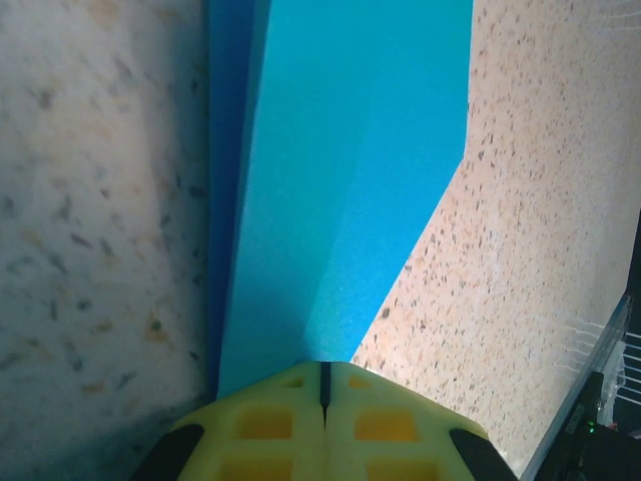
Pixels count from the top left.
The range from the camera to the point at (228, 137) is 6.7 centimeters.
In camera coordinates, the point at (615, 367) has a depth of 57.1 centimeters.
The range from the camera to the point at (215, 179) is 6.7 centimeters.
